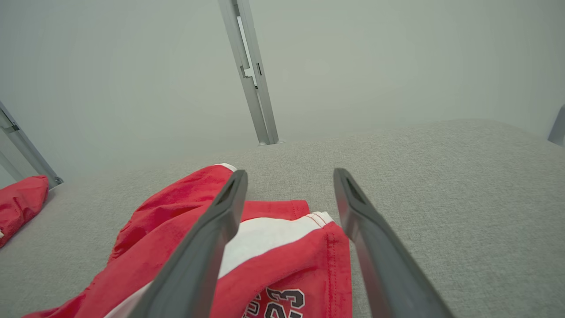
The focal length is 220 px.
the spot at pixel (455,208) camera distance = 23.1 cm.
proximity winner the spot at pixel (337,51) vs the spot at pixel (515,186) = The spot at pixel (515,186).
the spot at pixel (179,154) depth (from camera) = 84.7 cm.
farther target (the spot at pixel (306,253), the spot at pixel (409,234)) = The spot at pixel (409,234).
distance camera to the spot at pixel (297,245) = 17.4 cm.
